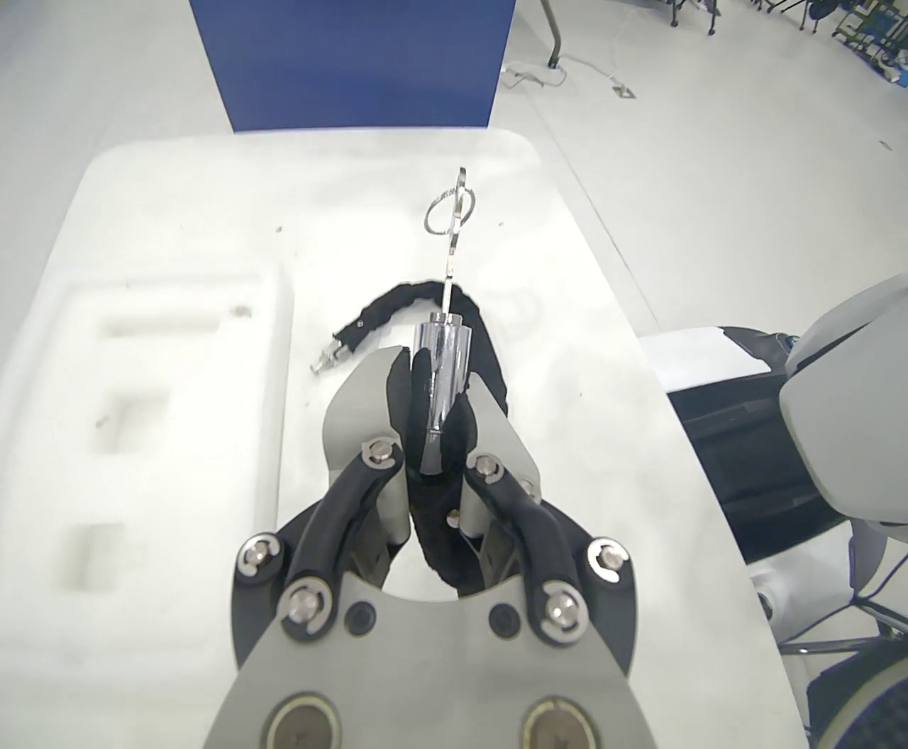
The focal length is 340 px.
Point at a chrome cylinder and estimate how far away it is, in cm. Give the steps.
Pixel: (443, 336)
Edge pixels: (430, 473), (445, 313)
Apparent size = √((445 − 430)² + (473 − 313)²) = 161 px
Real size ≈ 5.7 cm
Distance = focal length × real size / apparent size = 340 × 5.7 / 161 = 12.0 cm
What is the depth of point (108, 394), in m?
0.243
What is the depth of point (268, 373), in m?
0.266
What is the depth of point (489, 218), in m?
0.412
